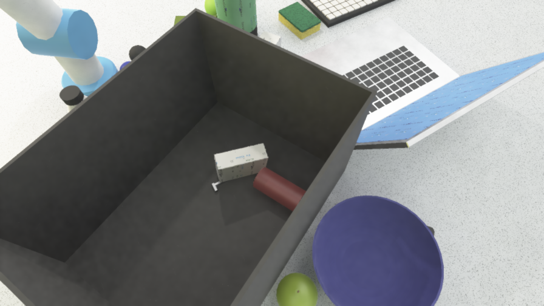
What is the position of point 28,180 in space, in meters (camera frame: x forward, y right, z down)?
(0.390, -0.292, 0.032)

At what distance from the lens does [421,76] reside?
0.698m

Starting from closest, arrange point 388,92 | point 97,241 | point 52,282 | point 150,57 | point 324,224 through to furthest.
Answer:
point 52,282 < point 150,57 < point 324,224 < point 97,241 < point 388,92

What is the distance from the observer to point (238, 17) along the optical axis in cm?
68.7

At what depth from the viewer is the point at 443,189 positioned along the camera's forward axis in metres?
0.581

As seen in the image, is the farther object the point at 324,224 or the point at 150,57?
the point at 324,224

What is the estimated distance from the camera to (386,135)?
1.606 ft

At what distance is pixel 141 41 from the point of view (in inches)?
30.60

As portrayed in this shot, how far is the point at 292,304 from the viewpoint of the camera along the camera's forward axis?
442 mm

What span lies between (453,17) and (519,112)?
302 mm

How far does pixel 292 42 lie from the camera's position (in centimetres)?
77.2

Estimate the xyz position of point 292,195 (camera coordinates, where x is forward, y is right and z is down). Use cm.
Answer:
(53.1, 3.4, 6.9)

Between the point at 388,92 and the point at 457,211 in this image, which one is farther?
the point at 388,92

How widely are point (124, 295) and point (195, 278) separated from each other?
10.7cm

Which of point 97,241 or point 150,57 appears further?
point 97,241

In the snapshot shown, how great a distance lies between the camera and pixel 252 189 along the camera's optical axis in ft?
1.902

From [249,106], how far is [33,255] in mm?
399

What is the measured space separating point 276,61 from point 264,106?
0.413 feet

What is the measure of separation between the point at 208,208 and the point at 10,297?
0.321 meters

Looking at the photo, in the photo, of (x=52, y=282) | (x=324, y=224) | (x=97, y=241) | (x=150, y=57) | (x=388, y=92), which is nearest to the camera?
(x=52, y=282)

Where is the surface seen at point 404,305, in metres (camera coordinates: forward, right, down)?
(0.463, 0.188, 0.217)

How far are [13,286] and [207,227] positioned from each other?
279 mm

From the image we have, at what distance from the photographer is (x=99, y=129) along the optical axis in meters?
0.445
